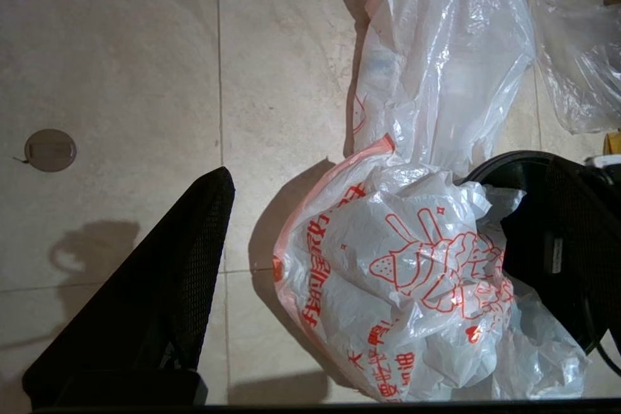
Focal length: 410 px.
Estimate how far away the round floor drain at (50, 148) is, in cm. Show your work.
True size ≈ 5.8 cm
Opposite edges: (50, 129), (50, 172)
Size in pixels = 172 - 129 = 43 px
Distance from the camera = focal length × true size / size in pixels = 410 × 5.8 / 43 = 55.3 cm
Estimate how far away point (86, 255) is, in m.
0.550
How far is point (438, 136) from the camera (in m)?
0.653
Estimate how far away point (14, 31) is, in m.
0.544
